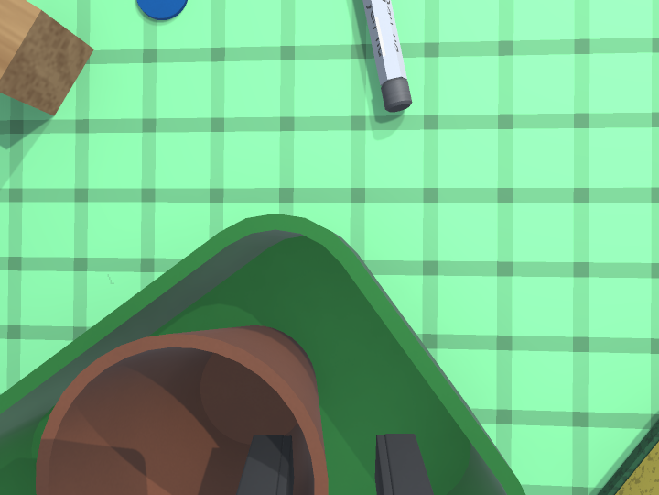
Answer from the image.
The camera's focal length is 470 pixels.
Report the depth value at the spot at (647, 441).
about 6.7 inches

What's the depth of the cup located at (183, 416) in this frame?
about 6.5 inches

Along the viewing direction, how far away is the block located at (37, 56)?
about 6.6 inches

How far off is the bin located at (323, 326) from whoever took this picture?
about 7.1 inches

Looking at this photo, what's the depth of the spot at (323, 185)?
about 7.2 inches

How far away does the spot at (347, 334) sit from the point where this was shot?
about 7.1 inches

